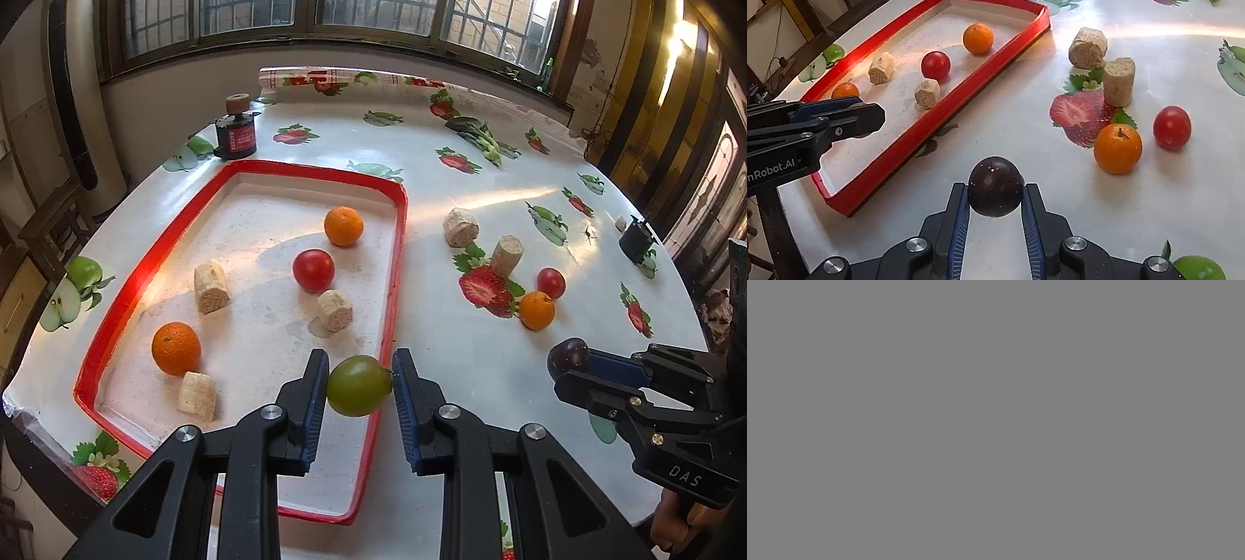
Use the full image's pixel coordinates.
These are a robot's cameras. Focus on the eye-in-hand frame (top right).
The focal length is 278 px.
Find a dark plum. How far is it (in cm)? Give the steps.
Pixel: (996, 187)
Edge pixels: (990, 216), (1000, 157)
Apparent span = √((1000 - 990)² + (216 - 157)²) = 60 px
Real span ≈ 2.7 cm
Distance = focal length · real span / apparent span = 278 · 2.7 / 60 = 12.5 cm
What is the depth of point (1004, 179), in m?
0.116
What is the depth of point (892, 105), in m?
0.288
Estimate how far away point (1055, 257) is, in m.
0.070
